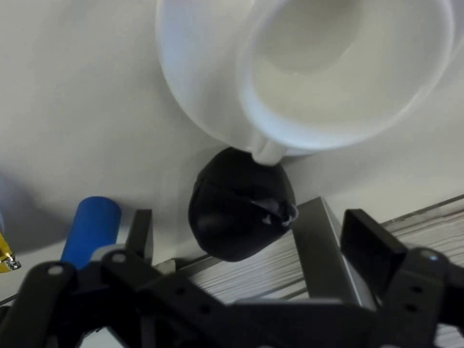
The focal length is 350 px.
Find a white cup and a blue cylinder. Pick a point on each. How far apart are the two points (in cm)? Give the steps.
White cup: pixel (342, 59), depth ≈ 14.5 cm
Blue cylinder: pixel (94, 233), depth ≈ 20.7 cm
Difference across the image ≈ 14.3 cm
Depth difference = 20.7 − 14.5 = 6.2 cm
Distance = √(difference across the image² + depth difference²) = √(14.3² + 6.2²) = 15.6 cm
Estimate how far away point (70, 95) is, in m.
0.180
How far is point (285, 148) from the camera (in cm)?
14.1
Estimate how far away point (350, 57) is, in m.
0.143
